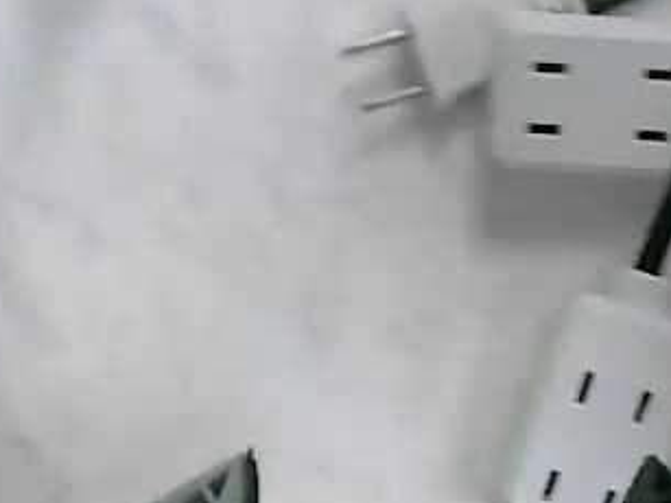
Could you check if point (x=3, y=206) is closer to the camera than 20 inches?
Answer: yes
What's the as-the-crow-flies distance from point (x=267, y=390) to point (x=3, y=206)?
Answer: 3.1 inches
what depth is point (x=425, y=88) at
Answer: 8.8 inches
